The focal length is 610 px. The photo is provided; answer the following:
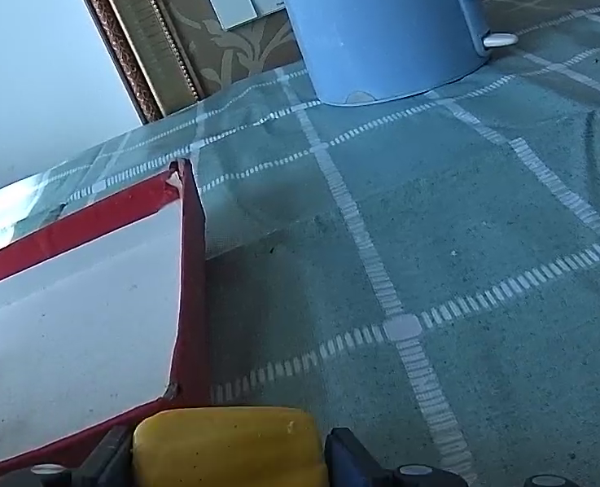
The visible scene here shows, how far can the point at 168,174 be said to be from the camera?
32.5cm

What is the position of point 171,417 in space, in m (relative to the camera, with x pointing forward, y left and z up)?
(0.122, 0.027, -0.036)

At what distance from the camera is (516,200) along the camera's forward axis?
0.254 m

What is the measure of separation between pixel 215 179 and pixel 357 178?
0.380ft

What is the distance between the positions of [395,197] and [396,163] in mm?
45

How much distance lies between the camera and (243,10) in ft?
2.219

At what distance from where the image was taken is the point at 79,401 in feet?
0.761

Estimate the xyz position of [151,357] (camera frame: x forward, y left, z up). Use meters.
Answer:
(0.242, 0.061, -0.046)

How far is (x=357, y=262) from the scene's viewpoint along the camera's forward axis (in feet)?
0.837

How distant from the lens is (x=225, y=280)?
27.9 cm

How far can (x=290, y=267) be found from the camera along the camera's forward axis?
27.0 centimetres

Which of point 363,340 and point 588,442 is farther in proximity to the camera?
point 363,340

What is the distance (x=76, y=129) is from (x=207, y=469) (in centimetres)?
71.6

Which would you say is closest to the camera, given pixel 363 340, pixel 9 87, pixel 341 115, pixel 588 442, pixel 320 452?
pixel 320 452

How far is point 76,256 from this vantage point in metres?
0.331

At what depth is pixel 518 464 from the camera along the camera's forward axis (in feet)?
0.477

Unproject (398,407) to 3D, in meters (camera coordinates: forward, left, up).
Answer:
(0.178, -0.030, -0.049)

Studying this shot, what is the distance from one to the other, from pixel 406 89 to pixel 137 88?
0.384 meters

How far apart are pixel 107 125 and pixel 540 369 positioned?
683mm

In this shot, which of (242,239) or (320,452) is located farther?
(242,239)

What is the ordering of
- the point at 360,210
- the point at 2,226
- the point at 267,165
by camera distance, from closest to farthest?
1. the point at 360,210
2. the point at 267,165
3. the point at 2,226

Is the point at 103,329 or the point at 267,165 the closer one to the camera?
the point at 103,329

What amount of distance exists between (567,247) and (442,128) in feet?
0.506
